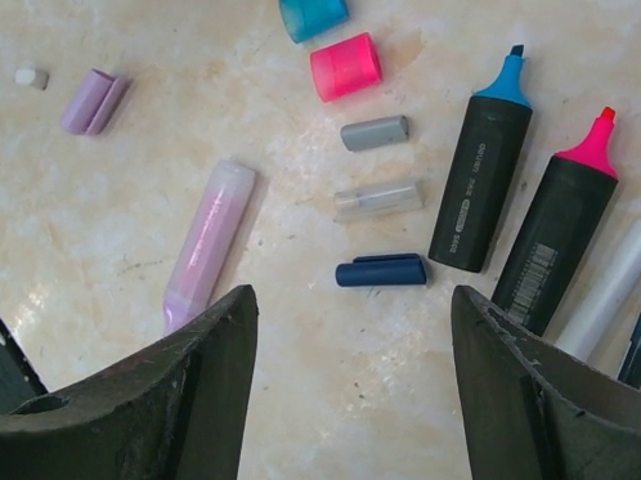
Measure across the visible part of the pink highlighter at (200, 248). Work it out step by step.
Real size ≈ 2.2 cm
Edge pixels: (185, 242), (224, 258)
Apparent size = sqrt((224 - 185)^2 + (258 - 242)^2) = 42 px
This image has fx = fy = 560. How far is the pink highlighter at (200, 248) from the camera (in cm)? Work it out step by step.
Depth = focal length * real size / apparent size = 560 * 2.2 / 42 = 29.3 cm
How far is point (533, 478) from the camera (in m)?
0.079
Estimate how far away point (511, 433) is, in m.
0.090
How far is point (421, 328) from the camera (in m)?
0.249
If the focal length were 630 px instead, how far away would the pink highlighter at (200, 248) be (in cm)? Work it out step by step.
Depth = focal length * real size / apparent size = 630 * 2.2 / 42 = 33.0 cm
